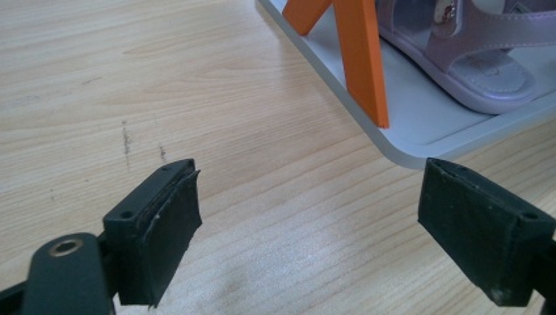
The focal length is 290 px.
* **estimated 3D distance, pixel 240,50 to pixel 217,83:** 0.043 m
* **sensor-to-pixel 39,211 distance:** 0.157 m
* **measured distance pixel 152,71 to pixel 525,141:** 0.270 m
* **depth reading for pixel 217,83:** 0.216 m
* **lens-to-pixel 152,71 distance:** 0.223 m
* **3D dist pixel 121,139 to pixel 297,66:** 0.139 m
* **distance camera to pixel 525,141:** 0.186 m
